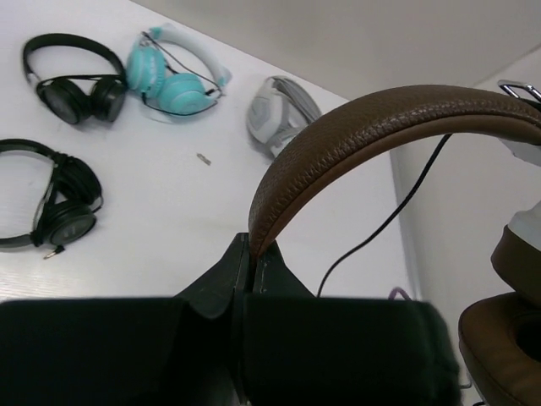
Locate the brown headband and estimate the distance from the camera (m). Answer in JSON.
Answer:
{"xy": [355, 136], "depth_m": 0.103}

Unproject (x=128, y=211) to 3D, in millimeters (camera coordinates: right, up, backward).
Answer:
(-227, -8, -530)

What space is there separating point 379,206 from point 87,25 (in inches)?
29.23

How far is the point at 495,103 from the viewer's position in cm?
10.4

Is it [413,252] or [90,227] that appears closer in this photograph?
[90,227]

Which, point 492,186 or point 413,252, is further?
point 413,252

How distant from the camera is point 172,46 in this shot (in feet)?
2.214

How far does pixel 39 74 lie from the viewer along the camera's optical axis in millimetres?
520

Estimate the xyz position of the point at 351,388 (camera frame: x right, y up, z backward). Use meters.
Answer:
(0.007, -0.016, -0.029)

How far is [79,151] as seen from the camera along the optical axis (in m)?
0.519

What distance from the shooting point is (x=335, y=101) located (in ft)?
2.953

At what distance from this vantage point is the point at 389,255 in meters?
0.819

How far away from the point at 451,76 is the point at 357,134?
91.6 centimetres

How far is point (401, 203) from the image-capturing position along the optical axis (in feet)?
2.907

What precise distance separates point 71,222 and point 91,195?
1.88 inches

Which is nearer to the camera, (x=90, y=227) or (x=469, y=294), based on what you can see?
(x=90, y=227)

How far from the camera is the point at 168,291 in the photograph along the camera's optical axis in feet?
1.717

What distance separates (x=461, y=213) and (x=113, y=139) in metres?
0.802
